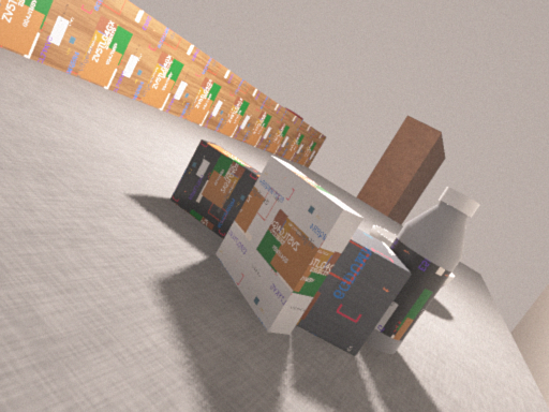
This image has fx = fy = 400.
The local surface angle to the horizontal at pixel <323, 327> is 90 degrees.
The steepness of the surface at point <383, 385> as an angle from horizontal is 0 degrees.
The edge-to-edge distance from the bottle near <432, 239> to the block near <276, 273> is 91 millimeters.
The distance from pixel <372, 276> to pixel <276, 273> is 72 millimeters.
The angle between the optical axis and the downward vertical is 79 degrees.
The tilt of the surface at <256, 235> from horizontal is 90 degrees.
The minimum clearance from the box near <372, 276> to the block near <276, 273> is 14 millimeters.
